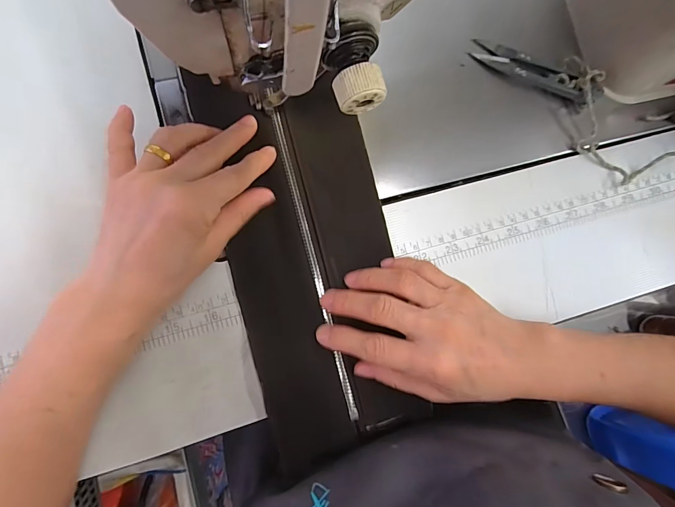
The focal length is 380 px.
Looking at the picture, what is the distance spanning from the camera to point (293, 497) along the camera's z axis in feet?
0.720

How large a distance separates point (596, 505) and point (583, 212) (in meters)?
0.202

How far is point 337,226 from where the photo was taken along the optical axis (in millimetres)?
267

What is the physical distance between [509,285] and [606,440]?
0.432 metres

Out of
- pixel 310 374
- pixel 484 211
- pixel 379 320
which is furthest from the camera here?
pixel 484 211

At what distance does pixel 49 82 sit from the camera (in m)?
0.257

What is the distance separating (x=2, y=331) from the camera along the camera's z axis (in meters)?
0.239

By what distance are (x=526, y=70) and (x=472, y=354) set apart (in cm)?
22.3

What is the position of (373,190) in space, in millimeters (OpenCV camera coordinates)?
(26, -45, 273)

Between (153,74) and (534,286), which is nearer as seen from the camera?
(153,74)

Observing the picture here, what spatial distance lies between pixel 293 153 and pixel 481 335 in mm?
173

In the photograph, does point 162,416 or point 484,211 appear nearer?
point 162,416

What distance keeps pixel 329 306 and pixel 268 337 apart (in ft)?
0.155

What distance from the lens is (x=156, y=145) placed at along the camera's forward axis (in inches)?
8.62

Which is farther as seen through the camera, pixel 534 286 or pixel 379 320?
pixel 534 286

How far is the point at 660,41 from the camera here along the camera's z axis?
25.6cm

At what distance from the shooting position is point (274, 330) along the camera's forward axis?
0.259m

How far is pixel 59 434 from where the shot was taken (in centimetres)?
19.9

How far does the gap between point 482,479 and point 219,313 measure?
7.12 inches

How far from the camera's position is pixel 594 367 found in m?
0.248

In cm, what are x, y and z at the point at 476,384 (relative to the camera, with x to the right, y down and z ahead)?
(8.4, 7.9, 23.0)

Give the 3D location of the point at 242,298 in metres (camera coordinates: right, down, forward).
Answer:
(-0.064, 0.031, 0.259)

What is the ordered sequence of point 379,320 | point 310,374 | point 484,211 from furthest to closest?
point 484,211 > point 310,374 > point 379,320
